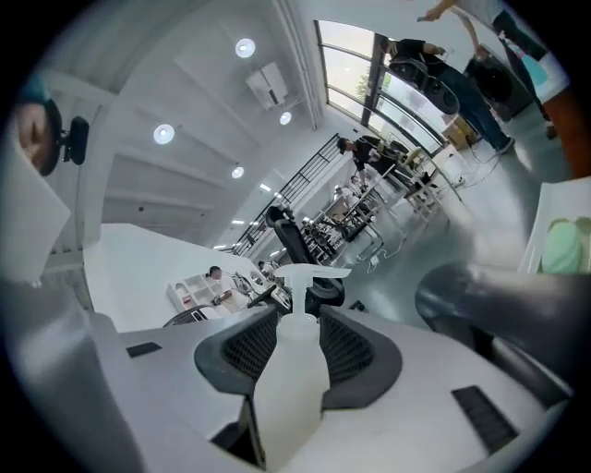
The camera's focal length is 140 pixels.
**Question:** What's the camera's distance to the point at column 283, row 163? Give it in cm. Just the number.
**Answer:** 606.0

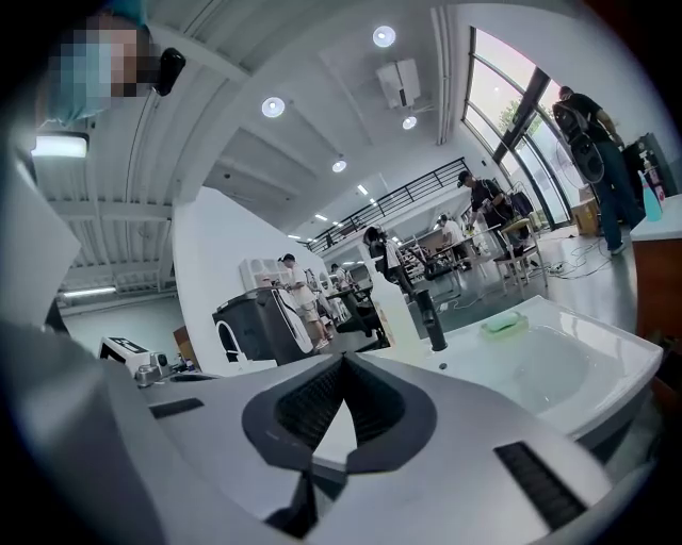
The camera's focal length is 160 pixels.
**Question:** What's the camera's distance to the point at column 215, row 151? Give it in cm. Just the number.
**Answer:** 103.2

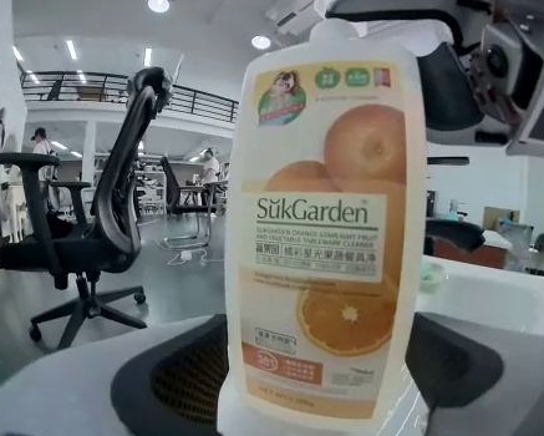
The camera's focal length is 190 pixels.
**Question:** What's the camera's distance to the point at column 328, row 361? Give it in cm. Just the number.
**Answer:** 6.5

